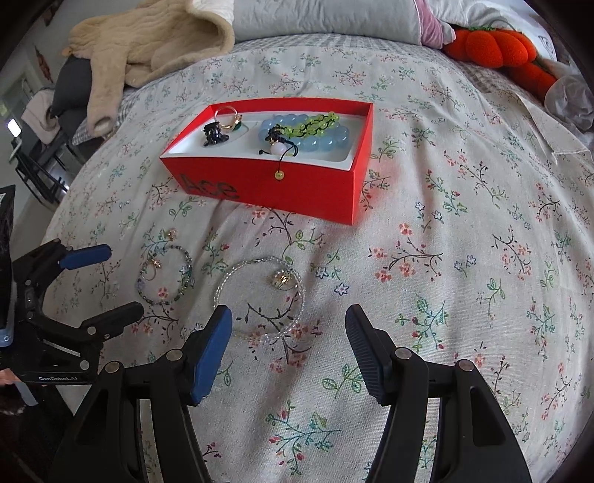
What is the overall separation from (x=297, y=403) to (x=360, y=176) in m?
0.157

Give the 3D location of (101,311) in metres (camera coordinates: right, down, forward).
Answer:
(-0.203, 0.065, 0.177)

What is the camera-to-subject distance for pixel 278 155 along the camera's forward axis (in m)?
0.136

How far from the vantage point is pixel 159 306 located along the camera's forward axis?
171 mm

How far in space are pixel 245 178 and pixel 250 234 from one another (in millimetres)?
45

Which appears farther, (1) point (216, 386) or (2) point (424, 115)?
(2) point (424, 115)

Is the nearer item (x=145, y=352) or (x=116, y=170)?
(x=145, y=352)

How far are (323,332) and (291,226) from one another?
0.085 m

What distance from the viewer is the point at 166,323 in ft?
0.535

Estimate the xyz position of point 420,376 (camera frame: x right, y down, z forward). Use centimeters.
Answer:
(4.5, 4.3, 6.0)

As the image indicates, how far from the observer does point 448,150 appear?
0.186 m

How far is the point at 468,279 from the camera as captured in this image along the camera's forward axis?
131mm

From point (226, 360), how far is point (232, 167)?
0.135m

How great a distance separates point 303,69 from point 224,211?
331 mm

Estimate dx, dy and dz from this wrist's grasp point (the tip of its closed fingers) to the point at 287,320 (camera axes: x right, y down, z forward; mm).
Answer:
(-3, 9, 16)

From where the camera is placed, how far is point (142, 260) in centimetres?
19.9

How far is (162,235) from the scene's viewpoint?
20.7 cm

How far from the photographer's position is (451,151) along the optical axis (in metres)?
0.185

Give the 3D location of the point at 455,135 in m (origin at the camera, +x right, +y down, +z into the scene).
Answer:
(0.192, -0.134, 0.188)

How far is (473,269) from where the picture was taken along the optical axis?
0.438 ft

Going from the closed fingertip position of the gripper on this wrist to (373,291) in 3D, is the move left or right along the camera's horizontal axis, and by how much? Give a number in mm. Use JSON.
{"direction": "right", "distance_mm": 55}

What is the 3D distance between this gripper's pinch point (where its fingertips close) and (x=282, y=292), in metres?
0.028

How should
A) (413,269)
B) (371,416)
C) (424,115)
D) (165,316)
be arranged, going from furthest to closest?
(424,115)
(165,316)
(413,269)
(371,416)

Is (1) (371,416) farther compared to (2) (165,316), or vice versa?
(2) (165,316)

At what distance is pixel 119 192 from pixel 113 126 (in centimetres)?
63.8

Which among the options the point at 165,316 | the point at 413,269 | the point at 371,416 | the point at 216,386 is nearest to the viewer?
the point at 371,416

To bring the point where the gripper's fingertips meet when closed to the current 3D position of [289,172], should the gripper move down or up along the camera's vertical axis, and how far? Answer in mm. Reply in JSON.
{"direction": "up", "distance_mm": 86}
